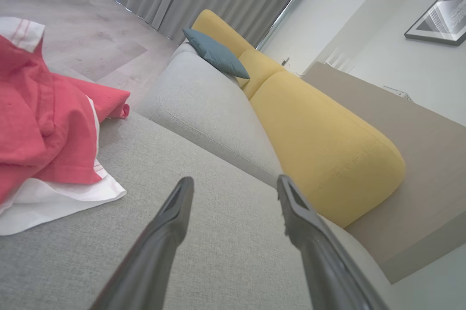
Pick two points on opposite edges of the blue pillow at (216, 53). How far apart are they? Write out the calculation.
Real span ≈ 64.5 cm
Edges: (183, 29), (248, 78)
Span in the image = √((248 − 183)² + (78 − 29)²) = 81 px
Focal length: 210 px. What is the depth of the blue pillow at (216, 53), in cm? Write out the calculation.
Distance from the camera = focal length × real span / span in the image = 210 × 64.5 / 81 = 167.2 cm
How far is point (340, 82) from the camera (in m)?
1.40
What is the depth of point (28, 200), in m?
0.17
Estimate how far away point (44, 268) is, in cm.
15.3
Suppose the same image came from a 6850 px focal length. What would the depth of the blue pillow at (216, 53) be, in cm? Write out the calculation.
Distance from the camera = focal length × real span / span in the image = 6850 × 64.5 / 81 = 5454.6 cm
